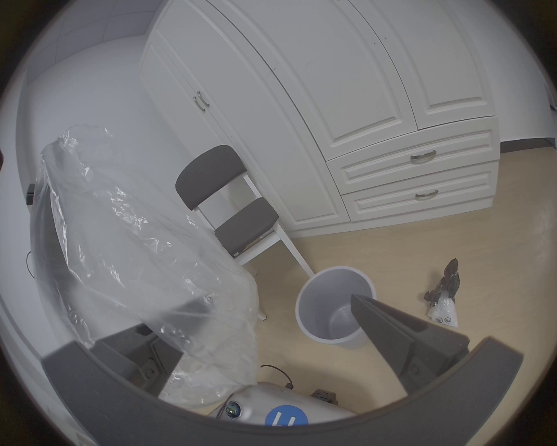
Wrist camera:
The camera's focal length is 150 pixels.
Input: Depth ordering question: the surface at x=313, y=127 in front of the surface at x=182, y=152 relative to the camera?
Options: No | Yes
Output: Yes
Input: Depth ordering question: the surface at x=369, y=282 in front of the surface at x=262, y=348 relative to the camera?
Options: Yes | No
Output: Yes
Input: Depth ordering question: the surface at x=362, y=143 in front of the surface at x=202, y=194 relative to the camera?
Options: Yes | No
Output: Yes
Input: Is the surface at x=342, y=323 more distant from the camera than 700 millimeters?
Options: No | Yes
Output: No
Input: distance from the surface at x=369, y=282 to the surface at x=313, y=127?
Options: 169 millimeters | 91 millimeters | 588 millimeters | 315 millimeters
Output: 588 millimeters
